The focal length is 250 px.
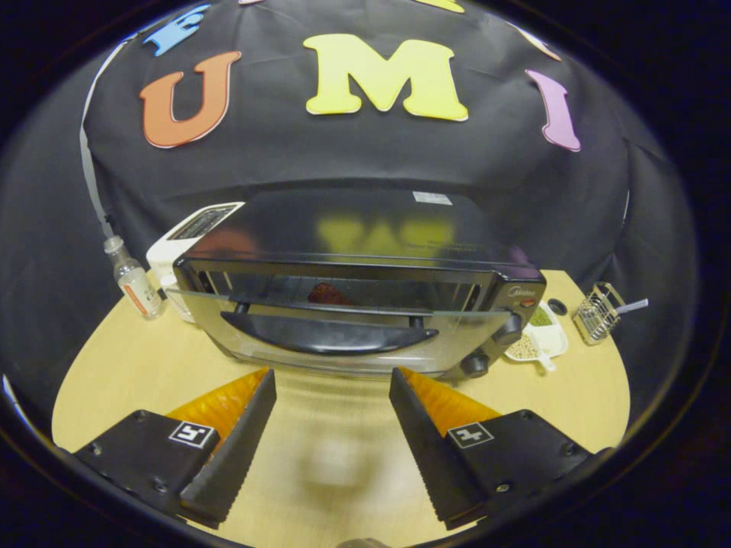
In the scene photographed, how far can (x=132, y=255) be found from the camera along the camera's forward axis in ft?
1.613

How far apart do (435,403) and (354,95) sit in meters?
0.587

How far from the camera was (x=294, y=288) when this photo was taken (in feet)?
1.203

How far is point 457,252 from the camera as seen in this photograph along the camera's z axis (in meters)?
0.193

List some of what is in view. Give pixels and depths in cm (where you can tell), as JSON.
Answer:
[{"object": "small clear bottle", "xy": [134, 281]}, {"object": "wire basket", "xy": [596, 312]}, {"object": "dark curved handle", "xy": [330, 334]}, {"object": "pale wooden counter", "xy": [330, 456], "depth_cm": 19.2}]

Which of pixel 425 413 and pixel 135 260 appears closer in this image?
pixel 425 413

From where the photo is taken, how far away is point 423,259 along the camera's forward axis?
7.20 inches

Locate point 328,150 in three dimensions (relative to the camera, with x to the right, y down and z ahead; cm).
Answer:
(-7.1, -30.5, 45.9)

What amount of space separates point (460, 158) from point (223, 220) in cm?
49.5

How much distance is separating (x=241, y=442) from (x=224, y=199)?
0.588 m

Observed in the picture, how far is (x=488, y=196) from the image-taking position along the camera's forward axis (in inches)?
20.12

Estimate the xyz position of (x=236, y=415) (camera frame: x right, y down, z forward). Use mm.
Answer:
(-55, 73, 80)

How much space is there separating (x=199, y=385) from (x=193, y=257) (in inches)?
8.79

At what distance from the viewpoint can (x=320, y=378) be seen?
0.292 meters

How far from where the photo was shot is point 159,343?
0.296 m

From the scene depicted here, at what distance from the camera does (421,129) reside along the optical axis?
0.433 meters

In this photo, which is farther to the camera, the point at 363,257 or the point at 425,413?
the point at 363,257

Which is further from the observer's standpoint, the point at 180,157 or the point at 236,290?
the point at 180,157
